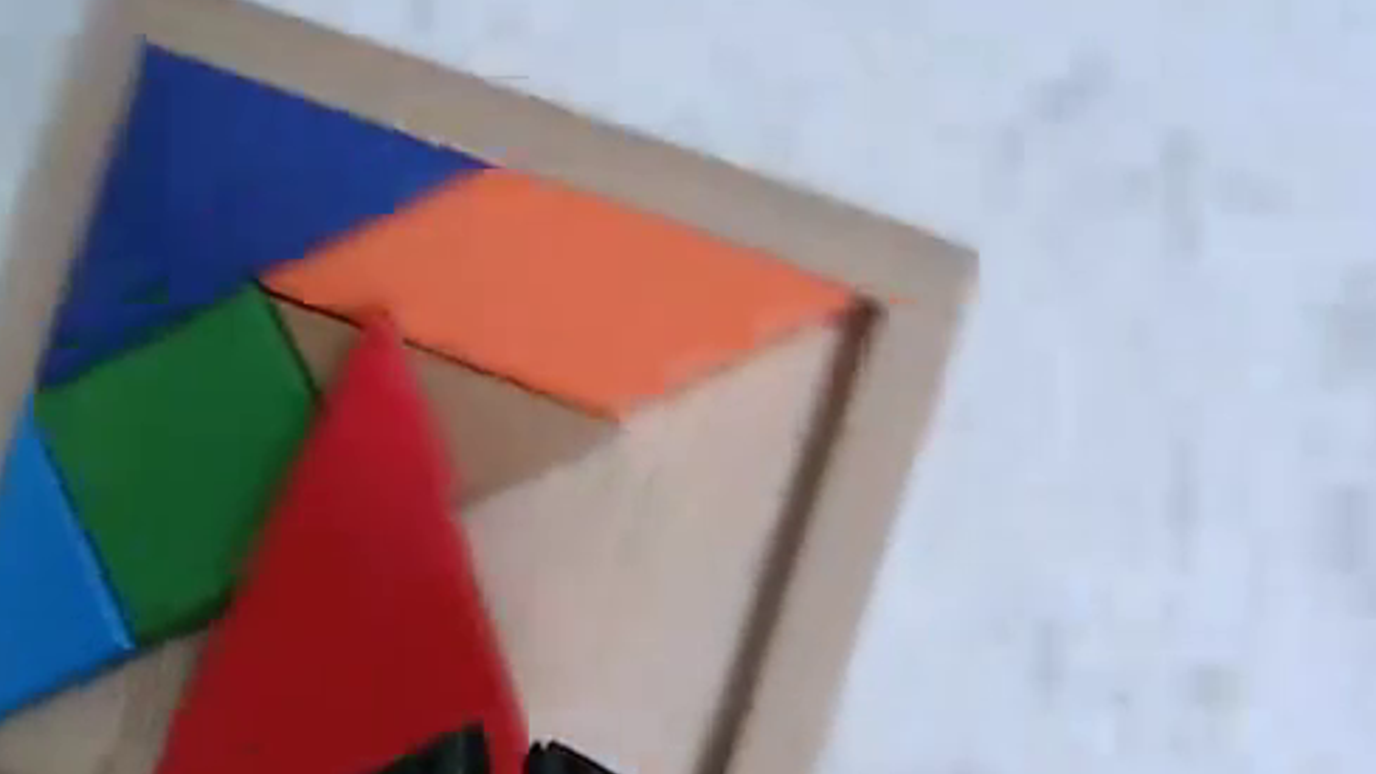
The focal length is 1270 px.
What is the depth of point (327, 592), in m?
0.161
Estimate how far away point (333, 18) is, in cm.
16.9
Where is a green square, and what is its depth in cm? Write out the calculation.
Pixel: (175, 440)
Edge pixels: (85, 525), (314, 411)
Apparent span = sqrt((314 - 85)^2 + (525 - 411)^2) = 256 px
True span ≈ 3.3 cm
Depth = focal length * true span / apparent span = 1270 * 3.3 / 256 = 16.4 cm
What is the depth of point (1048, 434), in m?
0.163
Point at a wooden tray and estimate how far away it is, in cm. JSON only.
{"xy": [682, 643], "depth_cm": 16.6}
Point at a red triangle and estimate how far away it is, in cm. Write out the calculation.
Pixel: (350, 651)
Edge pixels: (166, 743), (508, 675)
Apparent span = sqrt((508 - 166)^2 + (743 - 675)^2) = 349 px
True span ≈ 4.6 cm
Depth = focal length * true span / apparent span = 1270 * 4.6 / 349 = 16.7 cm
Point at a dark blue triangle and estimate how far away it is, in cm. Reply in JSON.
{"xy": [232, 178], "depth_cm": 16.2}
